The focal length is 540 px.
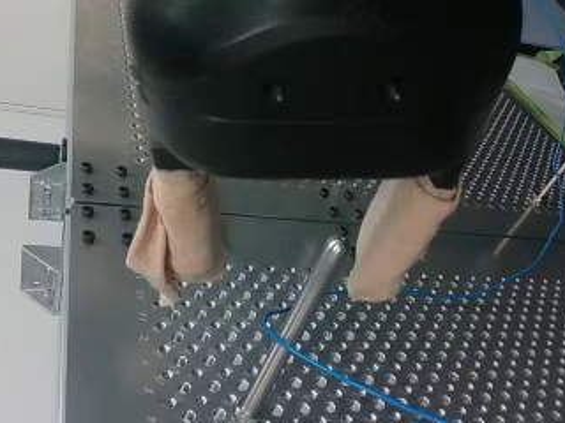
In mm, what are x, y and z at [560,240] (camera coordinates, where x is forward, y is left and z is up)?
(676, -342, -36)

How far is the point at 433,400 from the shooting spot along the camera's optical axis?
0.407 metres

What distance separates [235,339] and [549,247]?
443 millimetres

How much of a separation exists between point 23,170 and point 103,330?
0.256 m

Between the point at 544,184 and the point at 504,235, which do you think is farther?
the point at 544,184

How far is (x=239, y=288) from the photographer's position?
1.417 ft

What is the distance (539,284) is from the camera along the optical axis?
1.915 ft

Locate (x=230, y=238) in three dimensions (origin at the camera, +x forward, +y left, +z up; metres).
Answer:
(0.476, 0.047, -0.024)

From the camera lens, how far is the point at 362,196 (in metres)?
0.604

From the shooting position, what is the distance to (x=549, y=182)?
740mm

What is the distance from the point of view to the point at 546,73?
1.296m

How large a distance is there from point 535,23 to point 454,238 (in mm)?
1102

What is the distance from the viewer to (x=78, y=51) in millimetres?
643

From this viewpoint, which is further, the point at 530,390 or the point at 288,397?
the point at 530,390

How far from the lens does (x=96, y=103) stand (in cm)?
57.3

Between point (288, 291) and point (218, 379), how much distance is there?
0.112 metres

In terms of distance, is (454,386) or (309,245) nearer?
(454,386)

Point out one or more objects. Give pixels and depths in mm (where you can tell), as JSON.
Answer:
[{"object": "metal post", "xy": [295, 325], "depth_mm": 287}, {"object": "blue cable", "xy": [341, 378]}]
